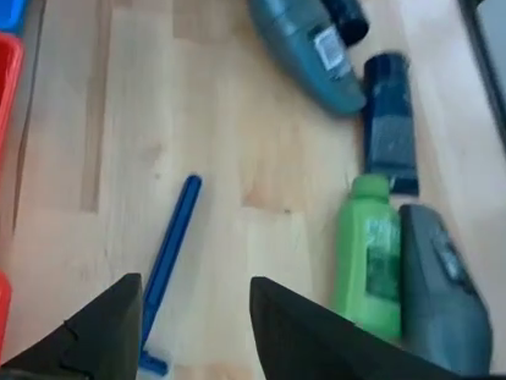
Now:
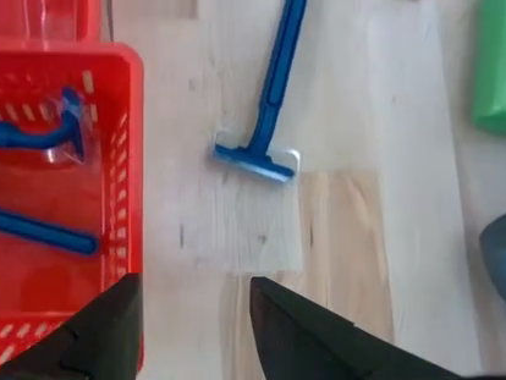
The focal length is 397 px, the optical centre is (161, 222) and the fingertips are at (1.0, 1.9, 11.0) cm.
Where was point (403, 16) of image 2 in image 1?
[278, 225]
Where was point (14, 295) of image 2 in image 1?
out of view
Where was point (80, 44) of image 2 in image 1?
out of view
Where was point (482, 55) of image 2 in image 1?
[339, 267]
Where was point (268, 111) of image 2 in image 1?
[148, 309]
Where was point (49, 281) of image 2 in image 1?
out of view
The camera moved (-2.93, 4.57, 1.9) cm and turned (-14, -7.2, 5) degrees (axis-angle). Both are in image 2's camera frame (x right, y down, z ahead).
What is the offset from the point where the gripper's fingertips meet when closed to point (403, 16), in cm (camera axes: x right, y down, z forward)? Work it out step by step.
Match in image 1: (278, 225)
Lens distortion: small
With the camera's turn undone = (278, 225) rotated by (14, 7.2, -5) degrees = (335, 110)
Disparity in y = 110 - 16 = 94 px
Pixels from centre = 110 - 222 = -112 px
Depth = (focal length * move down - pixels from centre * move ahead) / disparity = (397 * 4.57 - (-112) * 1.9) / 94 = (1814.29 - (-212.8)) / 94 = 2027.09 / 94 = 21.6 cm
Right of the camera: about 13.4 cm
Down from the camera: about -11.4 cm
Offset = (right, down, depth) - fingertips = (13.4, -11.4, 21.6) - (1.0, 1.9, 11.0) = (12.4, -13.3, 10.6) cm
Would closing now pinch that exact spot? no
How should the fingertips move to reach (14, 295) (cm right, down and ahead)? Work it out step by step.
Match in image 1: out of view, so can't triangulate
Depth: about 17.7 cm
Right of the camera = (x - centre x) * depth / focal length = (14 - 161) * 17.7 / 397 = -6.6 cm
Down from the camera = (y - centre y) * depth / focal length = (295 - 222) * 17.7 / 397 = 3.3 cm
Offset = (right, down, depth) - fingertips = (-6.6, 3.3, 17.7) - (1.0, 1.9, 11.0) = (-7.6, 1.4, 6.7) cm
Would closing now pinch that exact spot? no
